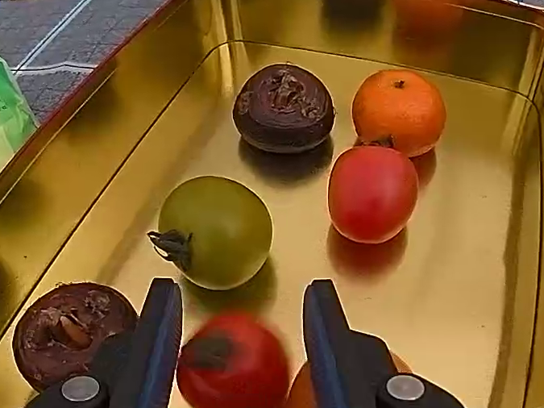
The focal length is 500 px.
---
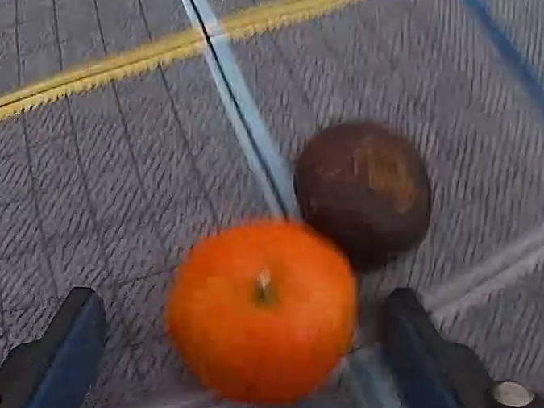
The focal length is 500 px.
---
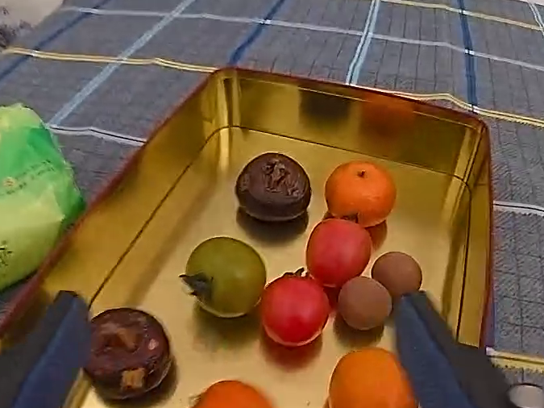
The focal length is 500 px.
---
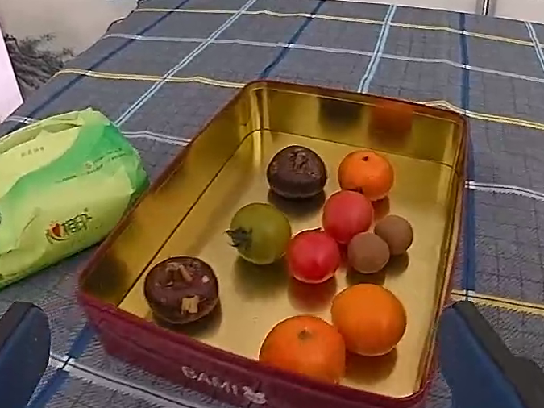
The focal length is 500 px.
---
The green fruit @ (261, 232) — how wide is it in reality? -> 3.6 centimetres
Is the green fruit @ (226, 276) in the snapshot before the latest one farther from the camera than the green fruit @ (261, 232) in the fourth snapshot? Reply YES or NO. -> NO
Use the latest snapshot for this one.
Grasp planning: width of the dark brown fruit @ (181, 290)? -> 4.0 centimetres
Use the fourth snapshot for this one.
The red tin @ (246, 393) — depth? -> 21.3 centimetres
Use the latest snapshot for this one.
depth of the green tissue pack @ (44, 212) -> 28.9 centimetres
